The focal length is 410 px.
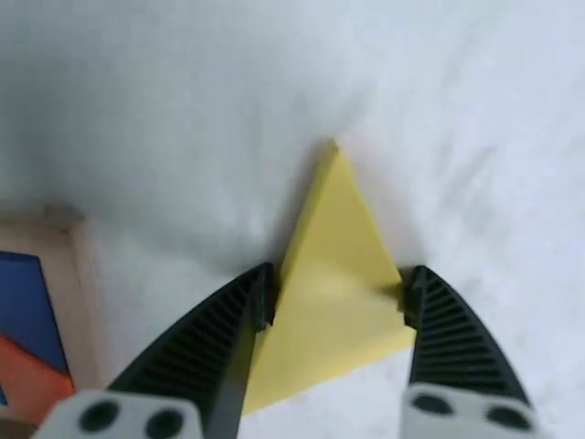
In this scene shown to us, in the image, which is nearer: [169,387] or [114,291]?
[169,387]

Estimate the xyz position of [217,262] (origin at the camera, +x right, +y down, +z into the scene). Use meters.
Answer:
(-0.020, 0.014, 0.116)

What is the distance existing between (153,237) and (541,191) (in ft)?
0.32

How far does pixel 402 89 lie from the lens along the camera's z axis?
8.4 cm

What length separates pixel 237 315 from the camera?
10.3 cm

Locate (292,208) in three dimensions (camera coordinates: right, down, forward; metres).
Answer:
(0.001, -0.001, 0.103)

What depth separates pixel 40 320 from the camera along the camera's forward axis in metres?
0.12

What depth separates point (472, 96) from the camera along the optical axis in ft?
0.28

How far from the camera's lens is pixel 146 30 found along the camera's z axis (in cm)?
8.1

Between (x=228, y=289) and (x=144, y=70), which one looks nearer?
(x=144, y=70)

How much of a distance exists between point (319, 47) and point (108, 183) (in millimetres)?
61

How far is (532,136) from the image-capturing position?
88 mm

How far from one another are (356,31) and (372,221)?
4.4cm

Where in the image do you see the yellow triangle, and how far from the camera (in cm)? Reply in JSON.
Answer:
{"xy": [340, 266], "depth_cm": 10.8}

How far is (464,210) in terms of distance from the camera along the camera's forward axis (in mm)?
100

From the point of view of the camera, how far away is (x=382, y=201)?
10.0 cm

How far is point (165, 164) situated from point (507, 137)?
0.251ft
